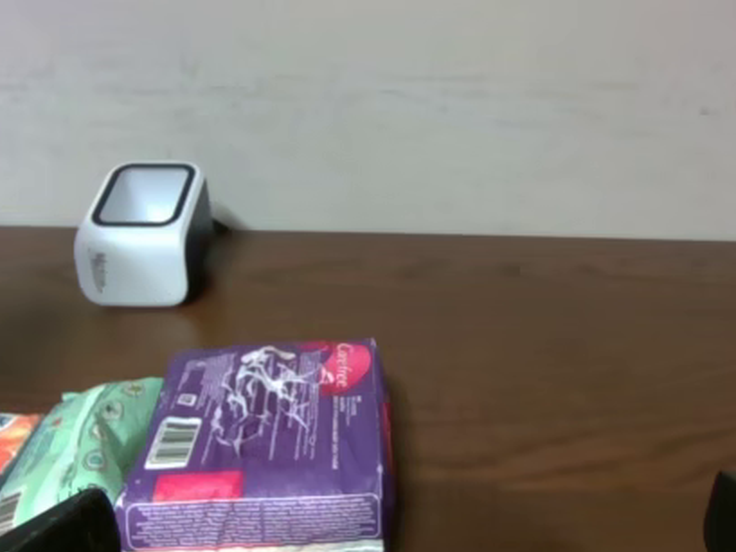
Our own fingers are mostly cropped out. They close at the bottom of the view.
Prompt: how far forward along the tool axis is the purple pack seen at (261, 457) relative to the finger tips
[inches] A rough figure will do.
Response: 5

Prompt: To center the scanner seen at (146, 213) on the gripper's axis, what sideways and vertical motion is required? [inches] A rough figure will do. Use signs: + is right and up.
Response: (-8, -2)

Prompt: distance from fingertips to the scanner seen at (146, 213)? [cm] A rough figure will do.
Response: 45

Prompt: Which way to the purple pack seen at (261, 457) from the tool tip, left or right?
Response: left

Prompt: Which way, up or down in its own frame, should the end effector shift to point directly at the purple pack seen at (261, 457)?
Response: down

